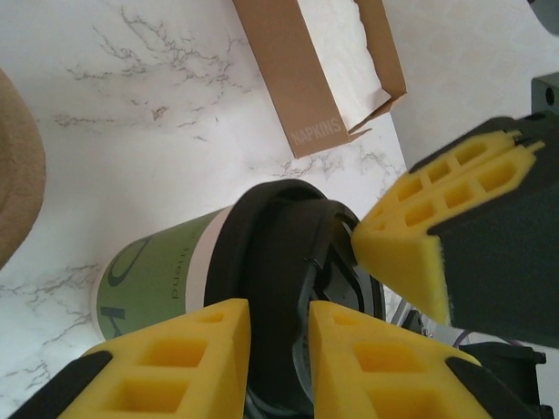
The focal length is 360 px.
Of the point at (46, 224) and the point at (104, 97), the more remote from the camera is the point at (104, 97).
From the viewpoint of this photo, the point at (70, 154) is 17.8cm away.
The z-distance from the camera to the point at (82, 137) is 18.3cm.
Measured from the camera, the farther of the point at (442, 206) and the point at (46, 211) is the point at (46, 211).
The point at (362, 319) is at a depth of 7.9cm.
